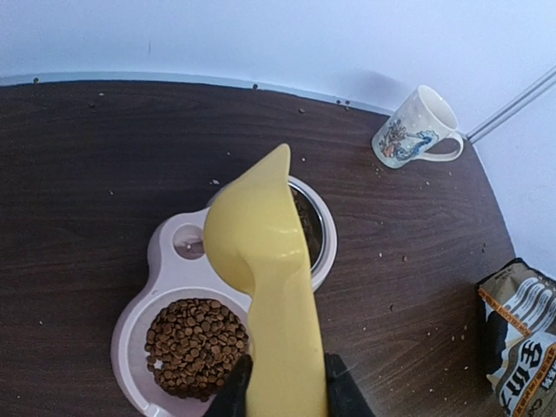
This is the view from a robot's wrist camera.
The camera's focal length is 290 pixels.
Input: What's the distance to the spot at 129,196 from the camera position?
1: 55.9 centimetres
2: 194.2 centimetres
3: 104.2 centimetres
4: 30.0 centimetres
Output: 4
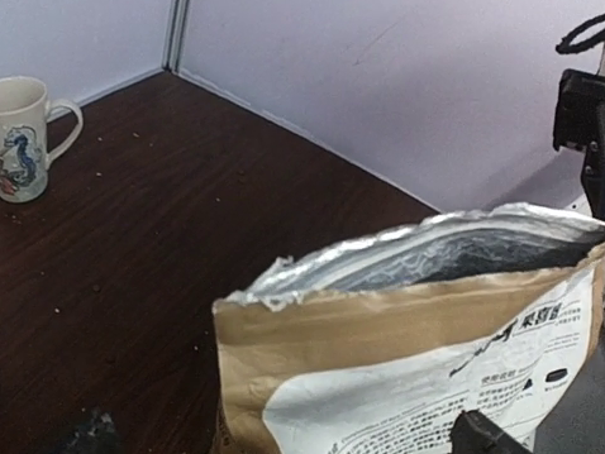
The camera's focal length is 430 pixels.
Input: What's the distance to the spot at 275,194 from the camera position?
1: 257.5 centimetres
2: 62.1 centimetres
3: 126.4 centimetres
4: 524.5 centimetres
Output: 2
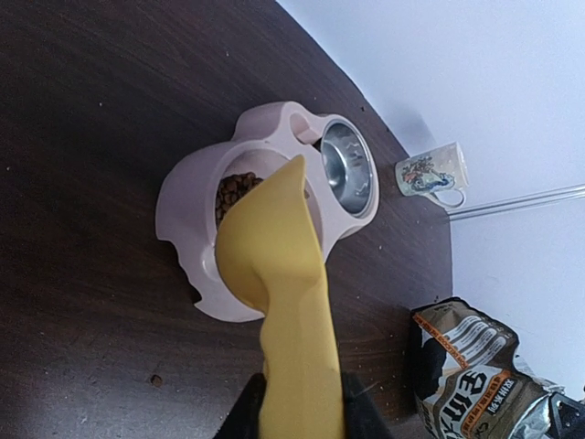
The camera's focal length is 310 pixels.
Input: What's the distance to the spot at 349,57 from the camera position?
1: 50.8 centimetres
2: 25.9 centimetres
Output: 1
